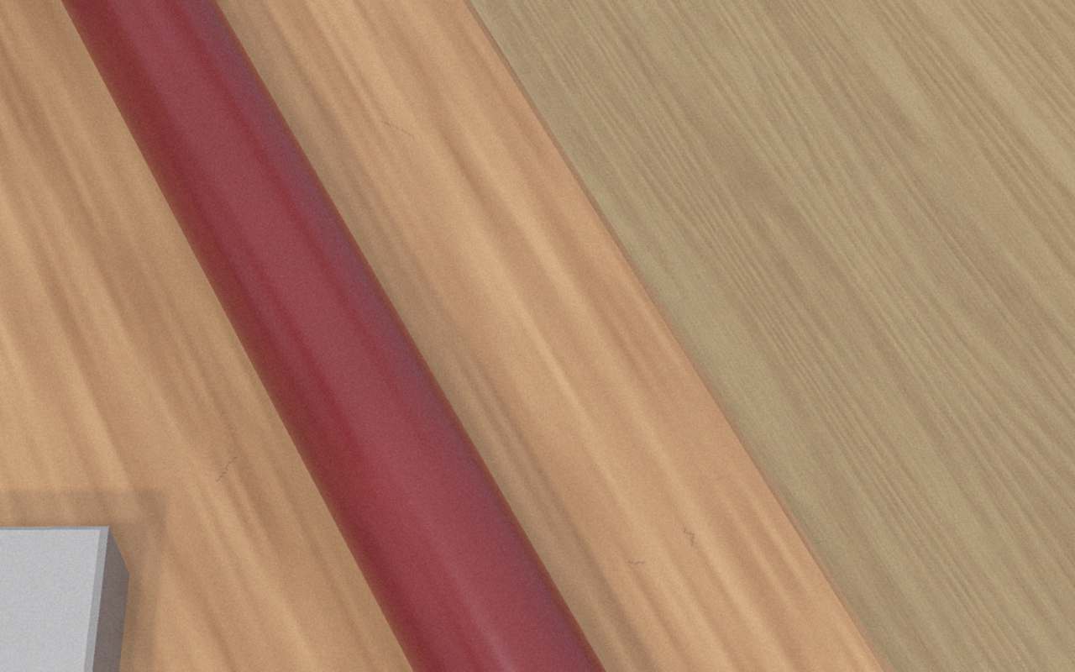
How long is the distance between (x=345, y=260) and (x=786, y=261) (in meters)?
1.032

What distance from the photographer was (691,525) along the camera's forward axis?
289 mm

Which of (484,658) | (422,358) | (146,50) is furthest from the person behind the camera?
(146,50)

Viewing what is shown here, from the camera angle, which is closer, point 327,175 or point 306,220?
point 306,220

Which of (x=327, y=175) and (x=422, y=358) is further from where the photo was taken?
(x=327, y=175)

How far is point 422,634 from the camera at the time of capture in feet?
0.841

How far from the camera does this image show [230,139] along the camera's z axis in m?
0.294

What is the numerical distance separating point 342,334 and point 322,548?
0.117 feet

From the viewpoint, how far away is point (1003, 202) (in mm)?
1326

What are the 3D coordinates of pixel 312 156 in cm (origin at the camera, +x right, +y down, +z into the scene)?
(-4.1, -3.3, 32.4)

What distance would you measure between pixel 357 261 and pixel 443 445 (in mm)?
38

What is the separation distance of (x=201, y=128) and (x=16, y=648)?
9.1 centimetres

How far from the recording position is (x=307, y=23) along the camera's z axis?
1.116ft

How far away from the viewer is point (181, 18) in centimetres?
30.7

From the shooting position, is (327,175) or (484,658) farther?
(327,175)

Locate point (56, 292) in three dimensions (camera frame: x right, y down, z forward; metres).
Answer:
(-0.083, -0.007, 0.308)

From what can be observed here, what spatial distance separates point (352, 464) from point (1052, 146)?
3.859ft

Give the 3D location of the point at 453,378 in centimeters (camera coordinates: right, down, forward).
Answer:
(-1.4, 0.7, 30.2)

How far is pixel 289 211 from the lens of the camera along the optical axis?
28.7 cm

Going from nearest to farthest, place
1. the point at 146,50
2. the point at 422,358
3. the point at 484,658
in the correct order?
the point at 484,658
the point at 422,358
the point at 146,50

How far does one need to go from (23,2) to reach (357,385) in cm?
12.2

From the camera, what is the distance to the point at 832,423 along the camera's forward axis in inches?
48.31

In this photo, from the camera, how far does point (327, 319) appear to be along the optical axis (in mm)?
277
